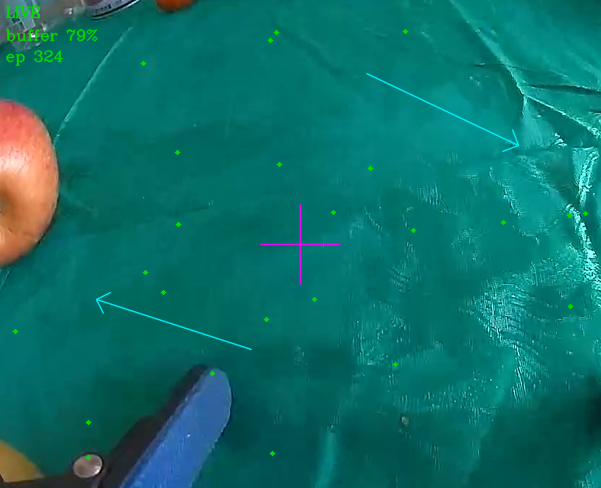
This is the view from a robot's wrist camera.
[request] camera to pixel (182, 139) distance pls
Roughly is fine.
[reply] about 187 millimeters
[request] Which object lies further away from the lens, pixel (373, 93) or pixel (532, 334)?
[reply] pixel (373, 93)
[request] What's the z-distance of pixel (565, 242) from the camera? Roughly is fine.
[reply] about 119 millimeters
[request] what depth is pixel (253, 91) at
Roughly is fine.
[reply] about 197 millimeters
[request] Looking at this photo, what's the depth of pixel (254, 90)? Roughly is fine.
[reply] about 197 millimeters
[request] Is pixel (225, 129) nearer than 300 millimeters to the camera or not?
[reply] yes
